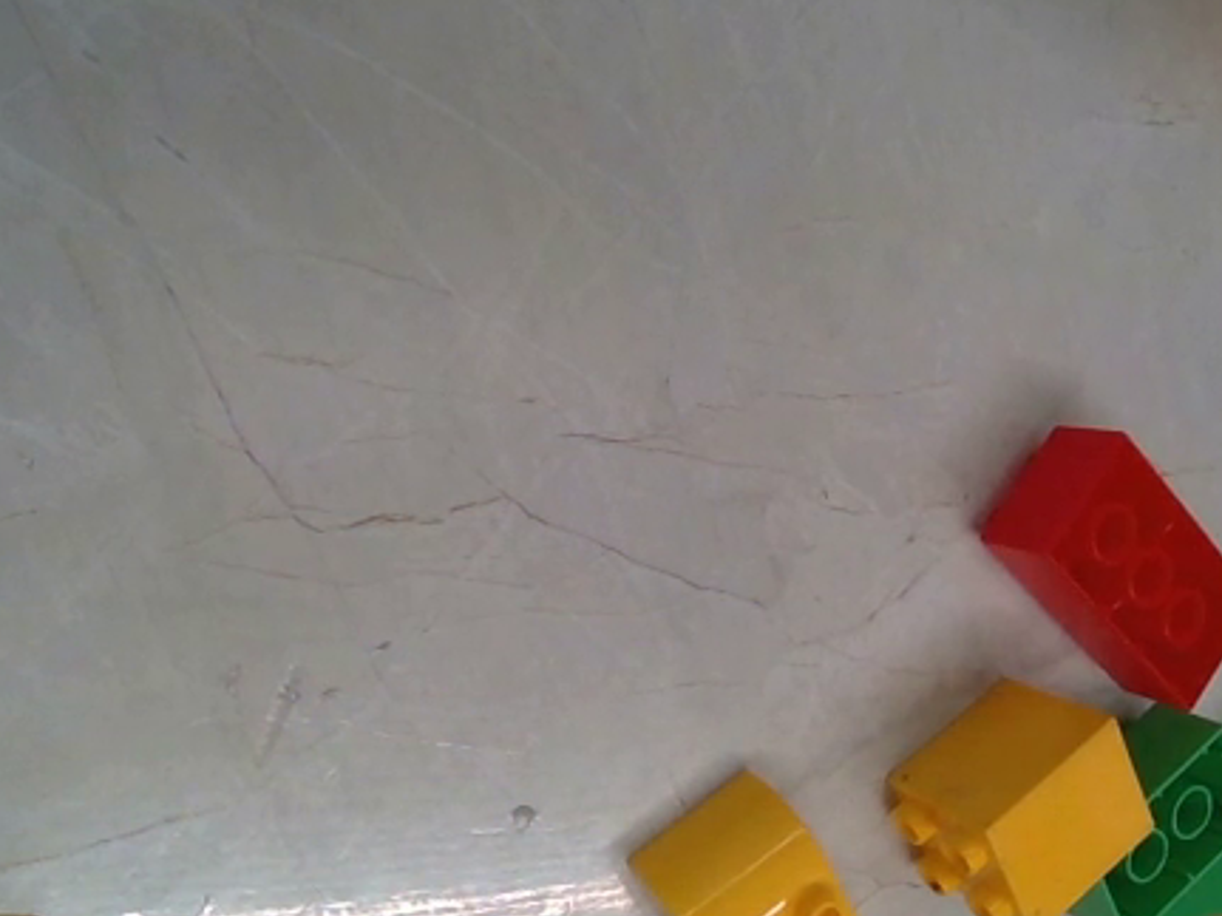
In a top-to-bottom list of what's in the photo, would the red lego at (1092, 528) be placed ahead of the yellow cube at (1022, 803)? Answer in JSON.
=> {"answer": "yes"}
Compared with the spot now at the image centre, does the red lego at (1092, 528) slip out of the picture later or earlier when the camera turns left? Answer in JSON.
=> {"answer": "earlier"}
